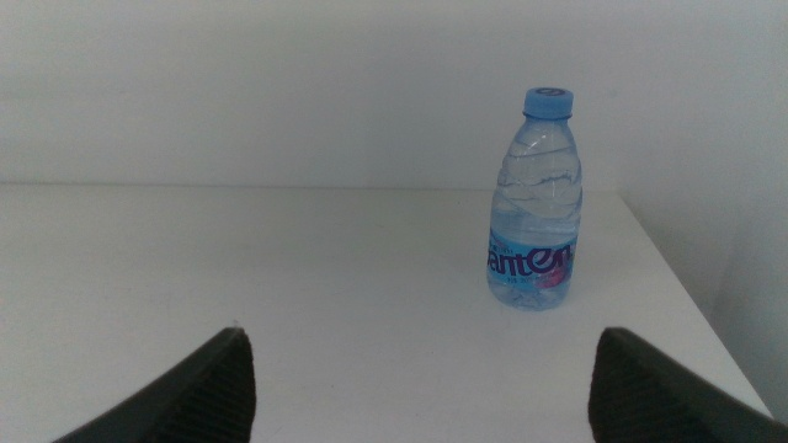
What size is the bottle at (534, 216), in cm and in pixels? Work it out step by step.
True span: about 17.0 cm
Edges: (524, 309), (550, 88)
Apparent span = sqrt((550 - 524)^2 + (309 - 88)^2) = 223 px
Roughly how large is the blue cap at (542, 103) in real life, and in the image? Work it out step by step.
True span: about 3.1 cm
Edges: (525, 103), (571, 103)
Apparent span = 571 - 525 = 46 px
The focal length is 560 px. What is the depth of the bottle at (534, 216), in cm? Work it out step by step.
Distance from the camera = focal length * true span / apparent span = 560 * 17.0 / 223 = 42.7 cm
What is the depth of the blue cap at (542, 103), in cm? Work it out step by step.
Distance from the camera = focal length * true span / apparent span = 560 * 3.1 / 46 = 37.7 cm
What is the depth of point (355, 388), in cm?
37.1
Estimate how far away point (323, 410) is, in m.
0.354
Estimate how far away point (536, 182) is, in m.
0.399
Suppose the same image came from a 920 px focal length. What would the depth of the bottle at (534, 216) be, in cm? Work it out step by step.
Distance from the camera = focal length * true span / apparent span = 920 * 17.0 / 223 = 70.1 cm
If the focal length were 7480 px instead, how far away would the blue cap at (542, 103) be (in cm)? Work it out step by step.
Distance from the camera = focal length * true span / apparent span = 7480 * 3.1 / 46 = 504.1 cm
